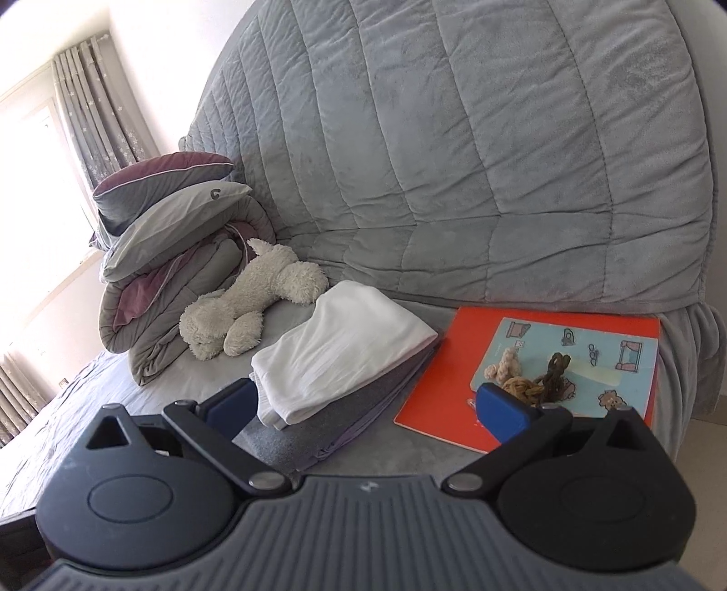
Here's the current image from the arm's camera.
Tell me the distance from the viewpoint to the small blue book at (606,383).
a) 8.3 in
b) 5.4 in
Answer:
a
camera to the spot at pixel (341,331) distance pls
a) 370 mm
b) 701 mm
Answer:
a
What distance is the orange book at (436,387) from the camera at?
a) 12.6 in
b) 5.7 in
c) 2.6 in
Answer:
a
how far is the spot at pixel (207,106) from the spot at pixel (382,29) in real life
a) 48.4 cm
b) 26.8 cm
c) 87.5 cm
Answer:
c
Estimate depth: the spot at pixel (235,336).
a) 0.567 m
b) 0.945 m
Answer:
a
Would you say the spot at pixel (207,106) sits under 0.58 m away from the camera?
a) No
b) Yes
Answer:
a
